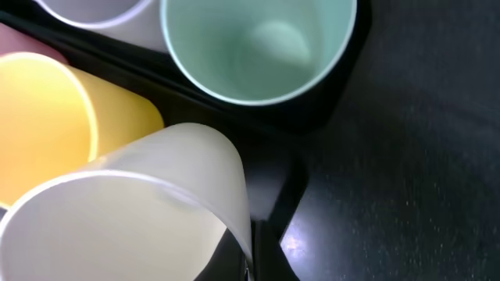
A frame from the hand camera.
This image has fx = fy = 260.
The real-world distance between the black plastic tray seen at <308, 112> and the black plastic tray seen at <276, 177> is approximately 0.050 m.
